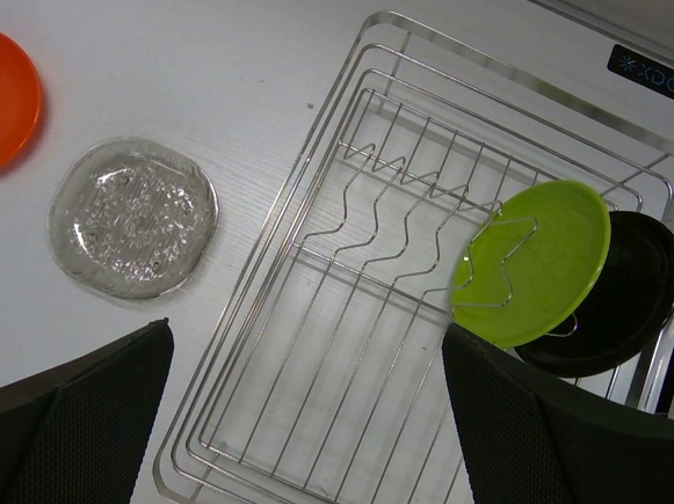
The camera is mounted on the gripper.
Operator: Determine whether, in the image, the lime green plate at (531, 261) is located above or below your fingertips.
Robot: above
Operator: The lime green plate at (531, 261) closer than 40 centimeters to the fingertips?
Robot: yes
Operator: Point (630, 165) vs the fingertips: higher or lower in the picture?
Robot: higher
